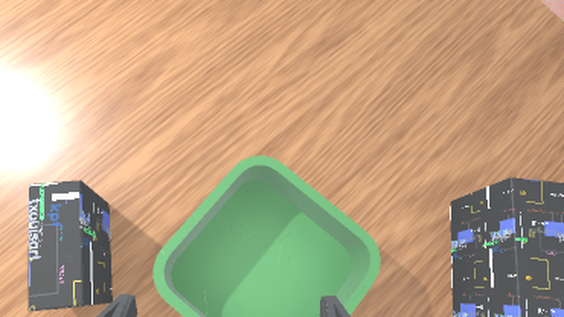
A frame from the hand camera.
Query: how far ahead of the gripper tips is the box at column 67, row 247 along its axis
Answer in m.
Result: 0.105
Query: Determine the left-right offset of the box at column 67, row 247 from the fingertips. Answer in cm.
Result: left: 10.8
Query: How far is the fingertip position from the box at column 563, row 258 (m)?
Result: 0.253
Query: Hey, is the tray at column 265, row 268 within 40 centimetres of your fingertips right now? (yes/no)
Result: Yes
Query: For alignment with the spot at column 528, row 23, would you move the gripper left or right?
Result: right
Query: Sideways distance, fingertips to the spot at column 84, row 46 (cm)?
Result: left: 14.8
